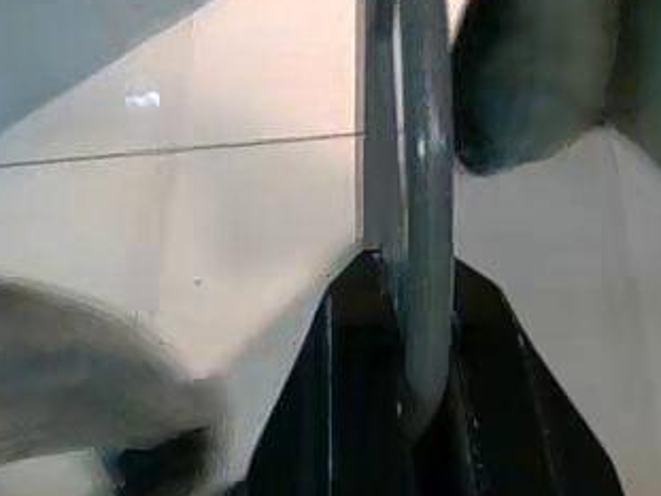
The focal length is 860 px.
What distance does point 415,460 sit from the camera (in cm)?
7.5

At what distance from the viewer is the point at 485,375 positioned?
7.6 centimetres

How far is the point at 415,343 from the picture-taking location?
0.075 meters

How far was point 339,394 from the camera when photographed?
0.241 feet

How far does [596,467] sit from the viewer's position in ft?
0.245

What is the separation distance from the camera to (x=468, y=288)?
3.32 inches

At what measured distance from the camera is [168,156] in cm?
104.6

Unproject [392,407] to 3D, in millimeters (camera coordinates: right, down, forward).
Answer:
(5, 13, 74)

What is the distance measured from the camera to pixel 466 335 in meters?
0.079

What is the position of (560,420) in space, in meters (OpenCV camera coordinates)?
(0.019, 0.015, 0.076)

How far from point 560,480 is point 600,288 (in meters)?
0.858

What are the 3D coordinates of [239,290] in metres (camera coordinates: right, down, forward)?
(-0.104, 0.045, 0.954)

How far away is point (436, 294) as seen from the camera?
76 millimetres
